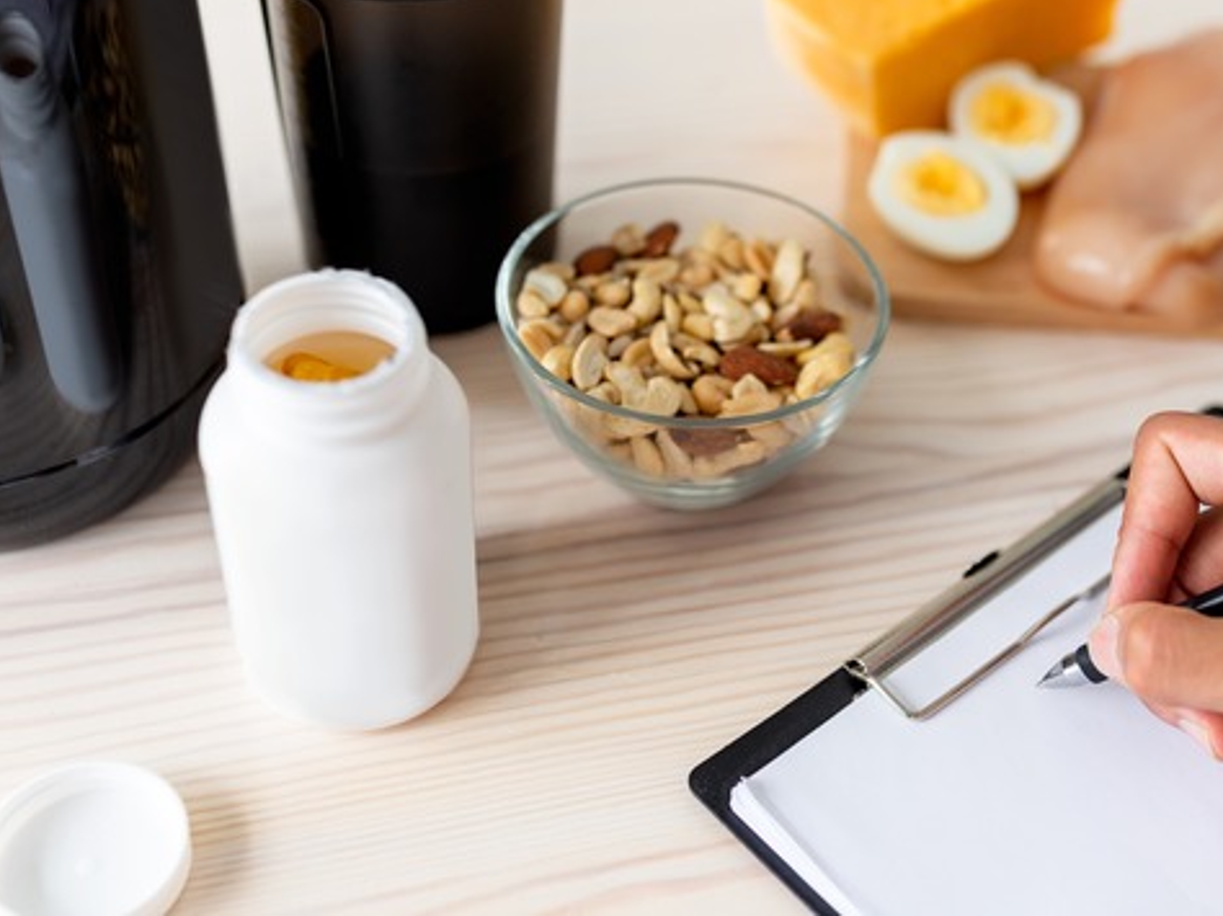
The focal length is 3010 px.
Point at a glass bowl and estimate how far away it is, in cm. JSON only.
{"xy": [690, 334], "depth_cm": 86.7}
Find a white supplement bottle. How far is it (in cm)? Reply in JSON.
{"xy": [344, 504], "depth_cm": 73.6}
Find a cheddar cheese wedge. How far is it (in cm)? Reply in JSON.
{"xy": [950, 16], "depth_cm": 97.1}
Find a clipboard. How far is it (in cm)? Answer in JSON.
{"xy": [1061, 775], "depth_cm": 78.3}
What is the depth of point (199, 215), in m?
0.824
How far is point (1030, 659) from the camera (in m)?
0.813
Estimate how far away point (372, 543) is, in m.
0.747
